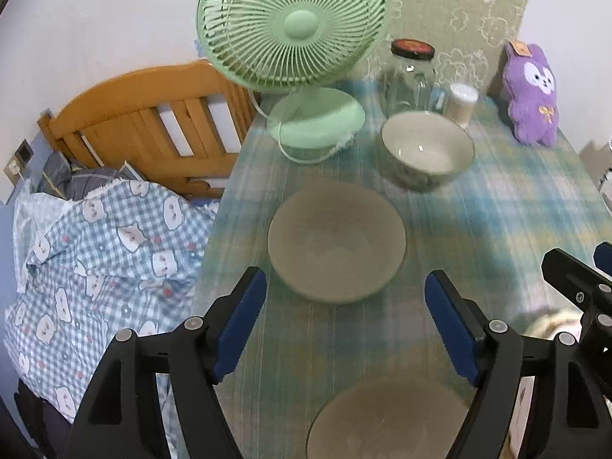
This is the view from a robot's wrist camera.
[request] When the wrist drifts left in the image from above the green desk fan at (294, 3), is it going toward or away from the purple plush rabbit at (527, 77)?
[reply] away from
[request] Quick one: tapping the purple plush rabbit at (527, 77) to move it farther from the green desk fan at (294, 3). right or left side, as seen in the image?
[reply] left
